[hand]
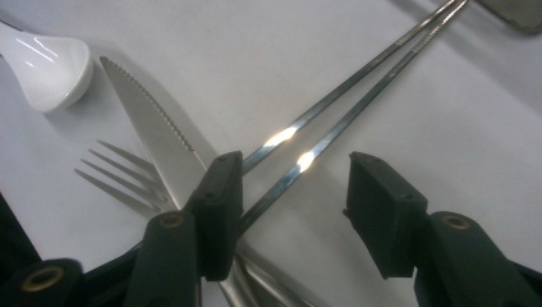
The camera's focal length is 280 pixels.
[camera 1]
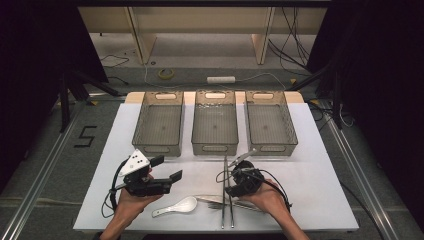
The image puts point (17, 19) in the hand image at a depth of 6.7 inches.
